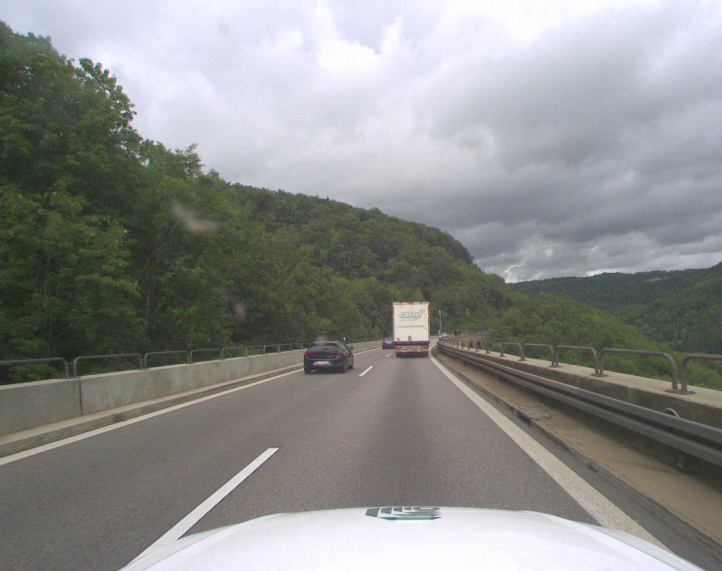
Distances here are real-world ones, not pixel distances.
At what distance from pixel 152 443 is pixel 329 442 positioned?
264cm

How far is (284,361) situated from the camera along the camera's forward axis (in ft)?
75.9

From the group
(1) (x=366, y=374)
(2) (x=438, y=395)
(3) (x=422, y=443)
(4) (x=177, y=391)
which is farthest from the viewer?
(1) (x=366, y=374)

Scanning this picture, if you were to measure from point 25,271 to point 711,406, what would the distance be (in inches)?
1014

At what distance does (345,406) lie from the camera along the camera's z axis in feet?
31.8

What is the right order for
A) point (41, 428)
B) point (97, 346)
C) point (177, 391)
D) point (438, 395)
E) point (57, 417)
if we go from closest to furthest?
point (41, 428)
point (57, 417)
point (438, 395)
point (177, 391)
point (97, 346)

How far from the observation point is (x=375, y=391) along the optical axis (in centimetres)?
1250

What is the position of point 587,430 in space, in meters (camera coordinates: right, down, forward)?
(3.11, 1.96, 5.86)

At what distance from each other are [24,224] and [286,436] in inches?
700

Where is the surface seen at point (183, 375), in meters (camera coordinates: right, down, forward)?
(-4.88, 2.50, 12.93)

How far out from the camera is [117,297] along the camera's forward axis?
1992 centimetres

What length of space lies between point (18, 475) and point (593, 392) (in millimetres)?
7242

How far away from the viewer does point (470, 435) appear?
258 inches

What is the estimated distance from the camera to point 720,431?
10.7 ft

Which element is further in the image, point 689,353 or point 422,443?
point 422,443

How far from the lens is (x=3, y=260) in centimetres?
2245

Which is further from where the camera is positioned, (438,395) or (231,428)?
(438,395)

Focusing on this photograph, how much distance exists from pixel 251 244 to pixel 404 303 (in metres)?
24.4

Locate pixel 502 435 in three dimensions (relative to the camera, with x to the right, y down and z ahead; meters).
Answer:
(2.13, 2.21, 6.50)

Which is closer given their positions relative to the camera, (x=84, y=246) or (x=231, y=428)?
(x=231, y=428)

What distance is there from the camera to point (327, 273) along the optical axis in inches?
2629

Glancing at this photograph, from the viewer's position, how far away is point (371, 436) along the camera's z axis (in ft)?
21.8

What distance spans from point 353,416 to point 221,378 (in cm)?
811
